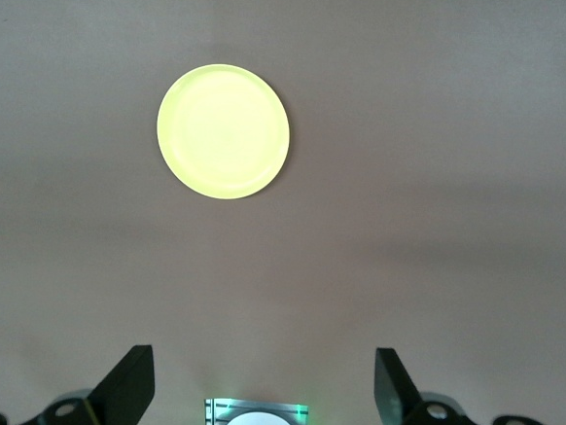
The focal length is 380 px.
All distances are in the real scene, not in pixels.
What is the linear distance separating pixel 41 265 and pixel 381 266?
56.6 centimetres

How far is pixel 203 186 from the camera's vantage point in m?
0.568

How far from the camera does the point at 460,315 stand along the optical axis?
621mm

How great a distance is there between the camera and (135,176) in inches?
22.74

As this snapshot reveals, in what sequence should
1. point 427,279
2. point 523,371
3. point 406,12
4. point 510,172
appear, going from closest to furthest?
1. point 406,12
2. point 510,172
3. point 427,279
4. point 523,371

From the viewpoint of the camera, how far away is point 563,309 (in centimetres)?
60.7

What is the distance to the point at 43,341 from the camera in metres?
0.686

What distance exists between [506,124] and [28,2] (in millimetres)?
669

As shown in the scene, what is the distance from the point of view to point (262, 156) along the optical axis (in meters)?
0.552

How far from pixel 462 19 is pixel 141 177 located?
49.9 centimetres

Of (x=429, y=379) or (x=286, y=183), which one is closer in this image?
(x=286, y=183)

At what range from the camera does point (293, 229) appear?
590 mm

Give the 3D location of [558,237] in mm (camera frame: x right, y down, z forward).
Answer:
(430, 39, 568)

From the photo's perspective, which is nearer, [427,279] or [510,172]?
[510,172]

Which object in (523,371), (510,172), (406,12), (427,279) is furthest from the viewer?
(523,371)

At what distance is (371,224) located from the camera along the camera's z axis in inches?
22.83

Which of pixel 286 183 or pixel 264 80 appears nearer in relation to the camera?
pixel 264 80

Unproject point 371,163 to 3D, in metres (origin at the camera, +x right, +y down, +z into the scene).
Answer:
(0.129, -0.071, 0.551)

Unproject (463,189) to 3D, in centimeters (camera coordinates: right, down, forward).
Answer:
(27.0, -3.5, 55.4)

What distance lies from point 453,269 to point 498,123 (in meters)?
0.232

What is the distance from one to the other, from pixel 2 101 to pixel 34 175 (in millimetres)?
111

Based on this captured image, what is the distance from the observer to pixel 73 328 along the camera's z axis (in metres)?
0.673

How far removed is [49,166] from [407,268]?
58.1cm
